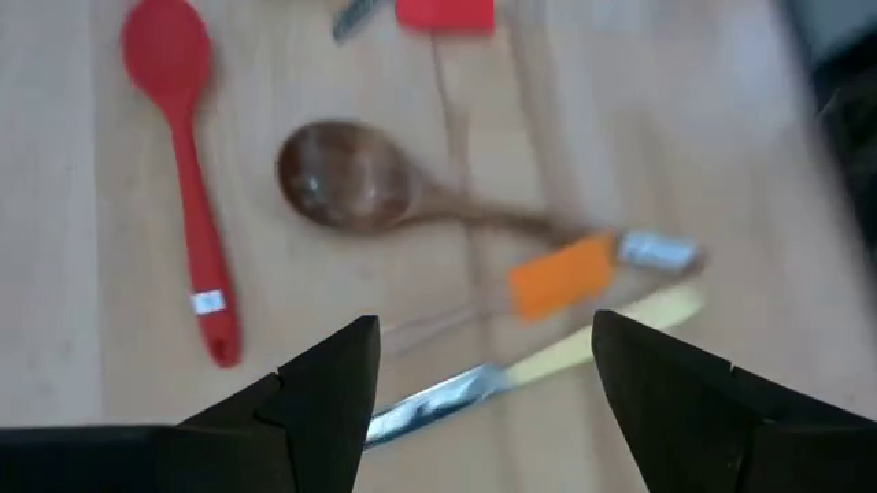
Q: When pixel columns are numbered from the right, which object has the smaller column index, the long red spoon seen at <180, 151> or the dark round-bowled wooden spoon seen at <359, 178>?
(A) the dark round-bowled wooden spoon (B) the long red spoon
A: (A) the dark round-bowled wooden spoon
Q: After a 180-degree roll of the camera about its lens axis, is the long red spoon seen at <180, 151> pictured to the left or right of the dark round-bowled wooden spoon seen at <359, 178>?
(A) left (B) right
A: (B) right
